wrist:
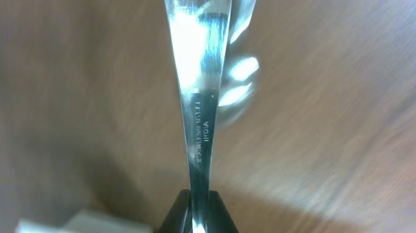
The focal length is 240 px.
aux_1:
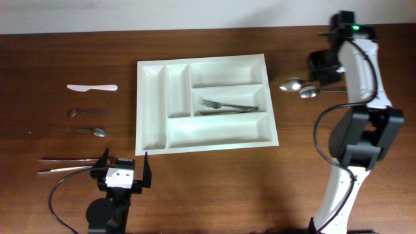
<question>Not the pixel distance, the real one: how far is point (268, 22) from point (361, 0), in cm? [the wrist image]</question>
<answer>5.4 centimeters.</answer>
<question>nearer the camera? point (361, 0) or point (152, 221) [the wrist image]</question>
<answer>Point (361, 0).</answer>
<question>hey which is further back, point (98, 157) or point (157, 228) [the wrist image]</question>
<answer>Point (157, 228).</answer>
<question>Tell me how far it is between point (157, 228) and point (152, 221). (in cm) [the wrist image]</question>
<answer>1.1 centimeters.</answer>
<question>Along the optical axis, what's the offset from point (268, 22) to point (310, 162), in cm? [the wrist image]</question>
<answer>4.1 centimeters.</answer>
